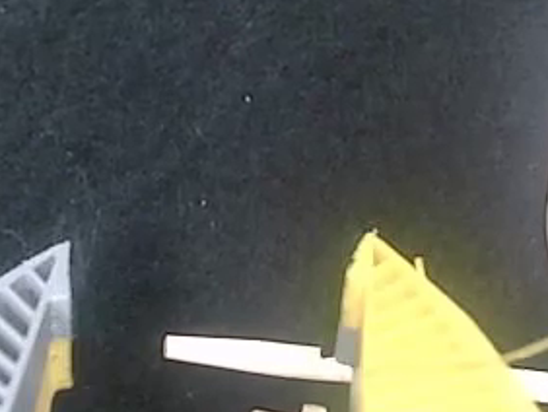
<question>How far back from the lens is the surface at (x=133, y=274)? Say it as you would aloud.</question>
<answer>fifteen centimetres</answer>
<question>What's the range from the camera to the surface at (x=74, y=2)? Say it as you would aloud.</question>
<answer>fifteen centimetres</answer>
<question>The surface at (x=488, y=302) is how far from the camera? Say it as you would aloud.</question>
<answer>seventeen centimetres</answer>
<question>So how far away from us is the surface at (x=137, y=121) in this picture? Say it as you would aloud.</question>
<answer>fifteen centimetres</answer>
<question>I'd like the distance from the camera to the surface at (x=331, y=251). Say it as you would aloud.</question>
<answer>sixteen centimetres</answer>
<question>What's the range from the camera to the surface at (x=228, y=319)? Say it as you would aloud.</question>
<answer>sixteen centimetres</answer>
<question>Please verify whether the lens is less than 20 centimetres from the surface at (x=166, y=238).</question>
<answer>yes</answer>
